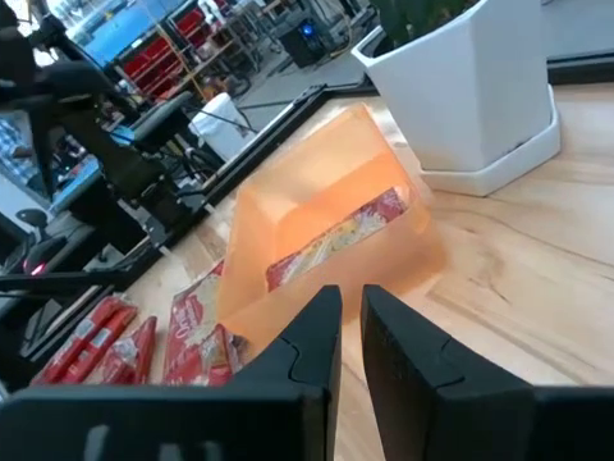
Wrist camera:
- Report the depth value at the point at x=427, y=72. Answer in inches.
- About 11.4 inches
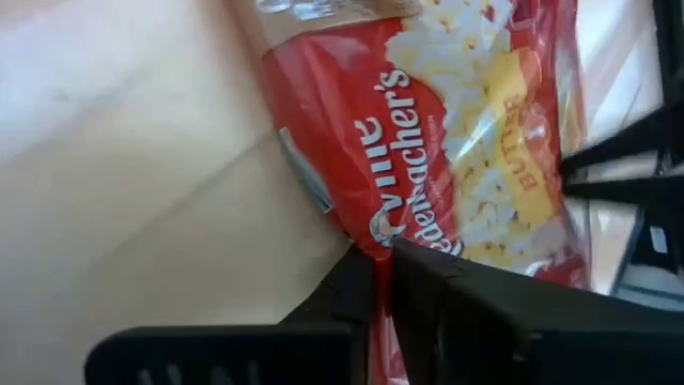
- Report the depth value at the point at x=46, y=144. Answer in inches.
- About 2.9 inches
